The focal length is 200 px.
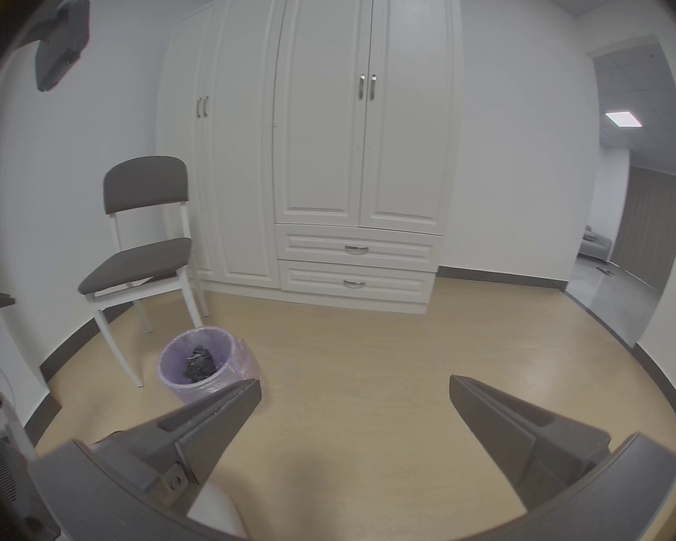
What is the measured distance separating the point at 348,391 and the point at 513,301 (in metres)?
1.359

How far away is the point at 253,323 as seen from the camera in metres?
0.966

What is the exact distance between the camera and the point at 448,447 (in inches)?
16.64

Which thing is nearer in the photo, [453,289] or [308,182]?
[308,182]

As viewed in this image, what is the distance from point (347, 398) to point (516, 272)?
5.647 feet

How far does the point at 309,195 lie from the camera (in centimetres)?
88.8

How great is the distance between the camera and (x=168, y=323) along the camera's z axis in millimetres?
896

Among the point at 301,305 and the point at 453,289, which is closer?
the point at 301,305

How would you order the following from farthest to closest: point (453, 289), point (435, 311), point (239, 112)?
1. point (453, 289)
2. point (435, 311)
3. point (239, 112)

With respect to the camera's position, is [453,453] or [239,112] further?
[239,112]

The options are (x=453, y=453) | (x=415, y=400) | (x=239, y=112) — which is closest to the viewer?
(x=453, y=453)

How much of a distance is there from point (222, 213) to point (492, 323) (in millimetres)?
1604

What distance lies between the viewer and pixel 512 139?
99.8cm

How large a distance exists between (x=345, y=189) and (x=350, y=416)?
0.857 m

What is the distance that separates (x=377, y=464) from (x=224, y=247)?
116.9 cm

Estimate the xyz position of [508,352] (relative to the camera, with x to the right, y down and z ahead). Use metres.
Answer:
(0.819, 0.389, 0.749)

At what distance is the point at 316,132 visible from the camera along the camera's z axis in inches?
30.37

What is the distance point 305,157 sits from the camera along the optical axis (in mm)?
820

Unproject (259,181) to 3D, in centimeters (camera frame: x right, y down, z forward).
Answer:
(-37.0, -41.4, 88.9)

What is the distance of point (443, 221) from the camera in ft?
2.746

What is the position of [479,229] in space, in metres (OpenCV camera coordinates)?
(1.044, -0.312, 1.311)

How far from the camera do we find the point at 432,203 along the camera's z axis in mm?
816

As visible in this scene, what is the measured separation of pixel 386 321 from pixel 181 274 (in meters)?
0.900
